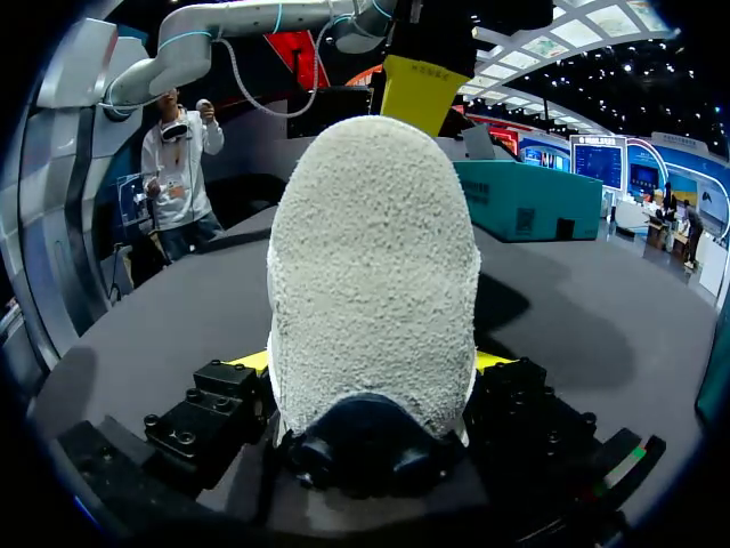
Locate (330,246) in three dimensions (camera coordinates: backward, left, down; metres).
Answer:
(-0.062, 0.010, -0.004)

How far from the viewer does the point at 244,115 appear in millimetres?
2197

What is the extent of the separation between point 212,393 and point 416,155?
10.0 centimetres

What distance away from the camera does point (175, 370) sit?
126 mm

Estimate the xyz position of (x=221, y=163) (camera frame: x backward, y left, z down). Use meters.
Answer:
(-2.342, 1.782, -1.186)

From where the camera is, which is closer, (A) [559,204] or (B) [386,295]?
(B) [386,295]

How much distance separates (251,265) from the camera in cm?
32.6

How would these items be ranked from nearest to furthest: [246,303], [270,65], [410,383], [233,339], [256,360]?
[410,383] → [256,360] → [233,339] → [246,303] → [270,65]

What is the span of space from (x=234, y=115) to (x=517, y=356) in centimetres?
325.3

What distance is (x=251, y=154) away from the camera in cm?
235.2

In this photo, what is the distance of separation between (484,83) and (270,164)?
17.274 feet

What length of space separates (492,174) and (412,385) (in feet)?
1.46

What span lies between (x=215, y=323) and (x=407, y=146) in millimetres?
220

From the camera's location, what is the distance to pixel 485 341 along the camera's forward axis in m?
0.16

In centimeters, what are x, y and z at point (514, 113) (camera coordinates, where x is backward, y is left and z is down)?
(-440.4, -362.5, -372.7)

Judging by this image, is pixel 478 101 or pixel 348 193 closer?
pixel 348 193

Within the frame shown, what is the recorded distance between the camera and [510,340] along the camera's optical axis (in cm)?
15.5

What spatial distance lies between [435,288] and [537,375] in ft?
0.18

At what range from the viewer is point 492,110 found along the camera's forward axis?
4412 millimetres

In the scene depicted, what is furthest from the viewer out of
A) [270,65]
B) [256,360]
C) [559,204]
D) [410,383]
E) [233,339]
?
[270,65]

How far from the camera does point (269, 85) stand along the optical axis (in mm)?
2862

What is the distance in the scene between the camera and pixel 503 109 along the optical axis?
438.1 centimetres

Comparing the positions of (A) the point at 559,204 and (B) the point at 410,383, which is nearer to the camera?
(B) the point at 410,383
